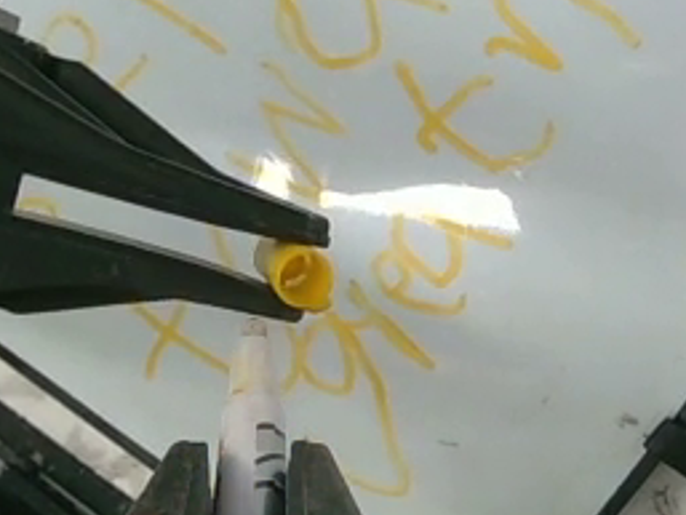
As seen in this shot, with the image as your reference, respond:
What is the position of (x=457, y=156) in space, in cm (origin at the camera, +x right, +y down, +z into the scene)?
(3.9, -3.4, 36.2)

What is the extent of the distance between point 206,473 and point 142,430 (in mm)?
290

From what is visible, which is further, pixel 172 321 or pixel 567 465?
pixel 172 321

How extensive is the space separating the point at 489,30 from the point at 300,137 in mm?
75

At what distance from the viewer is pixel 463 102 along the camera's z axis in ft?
1.177

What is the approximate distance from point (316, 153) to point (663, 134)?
0.383ft

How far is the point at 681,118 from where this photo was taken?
1.122 feet

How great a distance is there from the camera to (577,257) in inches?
14.02

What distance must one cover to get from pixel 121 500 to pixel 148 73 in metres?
0.282

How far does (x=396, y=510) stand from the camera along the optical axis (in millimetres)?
385

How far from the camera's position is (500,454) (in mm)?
372

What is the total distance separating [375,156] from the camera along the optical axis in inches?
14.55

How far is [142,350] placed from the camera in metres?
0.403

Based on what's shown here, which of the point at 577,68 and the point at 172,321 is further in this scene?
the point at 172,321

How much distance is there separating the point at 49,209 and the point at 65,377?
69 millimetres

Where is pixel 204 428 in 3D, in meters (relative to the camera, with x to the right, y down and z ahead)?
(-0.054, 0.066, 0.400)

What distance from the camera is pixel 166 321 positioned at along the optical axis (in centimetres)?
39.8

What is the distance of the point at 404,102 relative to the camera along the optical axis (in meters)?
0.364

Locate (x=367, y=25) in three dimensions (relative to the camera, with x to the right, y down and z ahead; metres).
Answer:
(0.008, -0.079, 0.364)

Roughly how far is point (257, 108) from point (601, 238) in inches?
5.05
